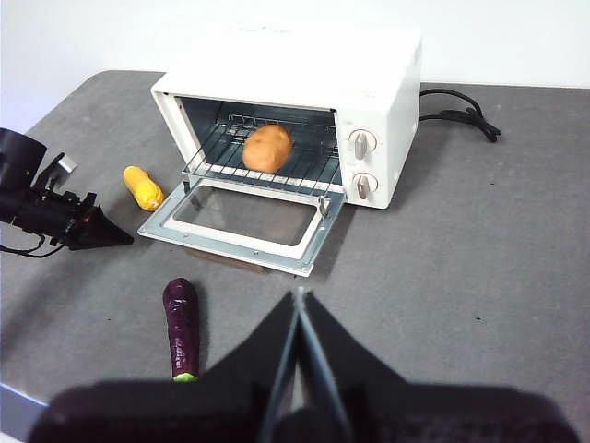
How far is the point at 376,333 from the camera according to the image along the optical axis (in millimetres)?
530

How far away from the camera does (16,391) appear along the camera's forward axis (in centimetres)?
55.0

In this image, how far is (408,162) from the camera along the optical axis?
28.58 inches

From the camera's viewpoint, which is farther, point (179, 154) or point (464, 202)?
point (179, 154)

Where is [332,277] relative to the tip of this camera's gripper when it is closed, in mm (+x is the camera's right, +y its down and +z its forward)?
(43, 56, 462)

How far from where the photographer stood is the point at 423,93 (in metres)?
0.845

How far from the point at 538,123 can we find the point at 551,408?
811mm

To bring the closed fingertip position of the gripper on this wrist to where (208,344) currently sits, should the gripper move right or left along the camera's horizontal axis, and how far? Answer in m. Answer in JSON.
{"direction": "left", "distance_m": 0.124}

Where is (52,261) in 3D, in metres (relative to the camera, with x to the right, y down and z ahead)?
(-0.415, 0.069, 0.692)

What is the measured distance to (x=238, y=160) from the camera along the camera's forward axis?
73.7 cm

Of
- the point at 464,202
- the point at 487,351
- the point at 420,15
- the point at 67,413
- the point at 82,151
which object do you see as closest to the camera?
the point at 67,413

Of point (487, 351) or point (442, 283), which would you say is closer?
point (487, 351)

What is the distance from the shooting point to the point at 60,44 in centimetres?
110.4

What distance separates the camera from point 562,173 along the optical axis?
65.7 cm

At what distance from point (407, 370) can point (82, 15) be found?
1080 mm

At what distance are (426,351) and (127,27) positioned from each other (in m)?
0.980

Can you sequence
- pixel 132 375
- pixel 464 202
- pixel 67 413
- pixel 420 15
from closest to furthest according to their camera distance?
1. pixel 67 413
2. pixel 132 375
3. pixel 464 202
4. pixel 420 15

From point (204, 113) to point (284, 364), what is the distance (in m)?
0.663

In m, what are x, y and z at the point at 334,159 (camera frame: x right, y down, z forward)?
(0.051, -0.099, 0.671)

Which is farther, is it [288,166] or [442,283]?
[288,166]

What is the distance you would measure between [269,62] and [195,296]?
0.356 meters

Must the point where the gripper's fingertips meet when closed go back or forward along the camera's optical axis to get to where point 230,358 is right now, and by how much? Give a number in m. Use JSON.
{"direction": "back", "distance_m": 0.047}

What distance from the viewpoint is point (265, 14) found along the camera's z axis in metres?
0.875

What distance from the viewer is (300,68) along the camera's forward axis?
586 millimetres

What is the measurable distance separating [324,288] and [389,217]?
0.160 m

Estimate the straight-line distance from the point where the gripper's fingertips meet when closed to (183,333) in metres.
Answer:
0.447

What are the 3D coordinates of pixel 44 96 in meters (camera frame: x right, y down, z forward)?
(-0.778, -0.374, 1.260)
